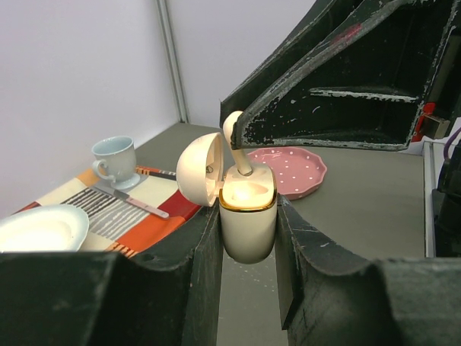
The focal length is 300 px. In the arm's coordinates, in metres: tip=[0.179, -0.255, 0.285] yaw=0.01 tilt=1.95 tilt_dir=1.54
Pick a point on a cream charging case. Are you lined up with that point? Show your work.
Cream charging case: at (247, 197)
Spot straight below the gripper: (249, 201)
Gap right in the image ≈ 0.002 m
Gap up in the image ≈ -0.029 m
Image right, in the arm's axes = (cos(yaw), sin(yaw)) = (cos(0.01), sin(0.01)) = (1.000, 0.010)
Image up, in the arm's axes = (-sin(yaw), cos(yaw)) = (-0.010, 1.000)
Move = gap right * image right + gap up * image up = 0.002 * (1.000, 0.010) + (-0.029) * (-0.010, 1.000) = (0.002, -0.029) m
Goal = tip + move = (0.179, -0.255) + (0.002, -0.029) = (0.181, -0.284) m
Length of the move = sqrt(0.002^2 + (-0.029)^2) = 0.029 m
Lined up (within 0.02 m)? 0.029 >= 0.02, so no
